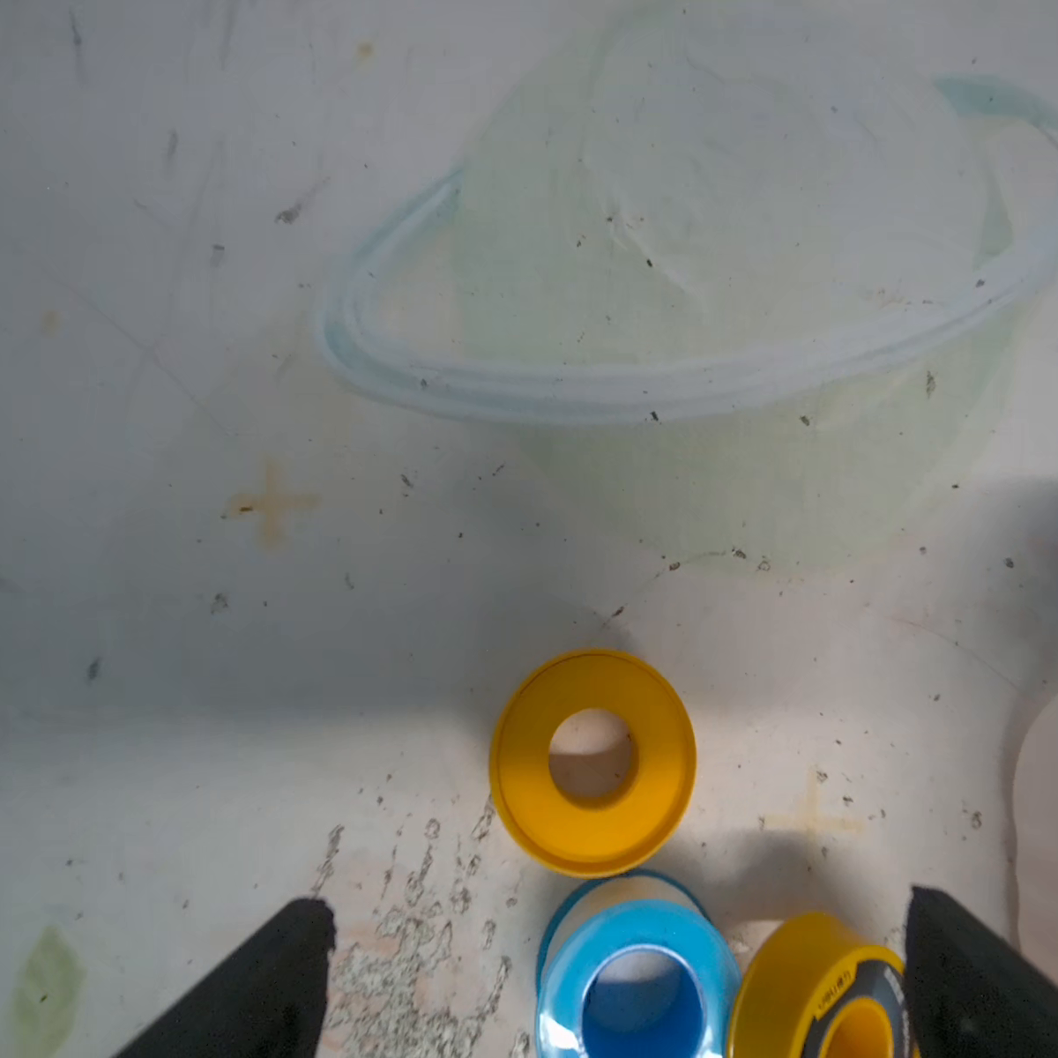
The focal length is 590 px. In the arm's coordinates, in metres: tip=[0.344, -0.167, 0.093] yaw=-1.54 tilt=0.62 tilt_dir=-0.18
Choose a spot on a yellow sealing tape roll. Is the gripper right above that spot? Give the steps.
Yellow sealing tape roll: pixel (583, 835)
Spot straight below the gripper: (579, 802)
Error right in the picture ≈ 0.001 m
Error up in the picture ≈ -0.008 m
Picture right, in the arm's axes = (cos(yaw), sin(yaw)) = (cos(-1.54), sin(-1.54)) = (0.031, -1.000)
Picture up, in the arm's axes = (-sin(yaw), cos(yaw)) = (1.000, 0.031)
Move = error right * picture right + error up * picture up = 0.001 * (0.031, -1.000) + (-0.008) * (1.000, 0.031) = (-0.008, -0.001) m
Target = tip + move = (0.344, -0.167) + (-0.008, -0.001) = (0.336, -0.168) m
Length of the move = sqrt((-0.008)^2 + (-0.001)^2) = 0.008 m
Lined up (within 0.02 m)? 0.008 < 0.02, so yes
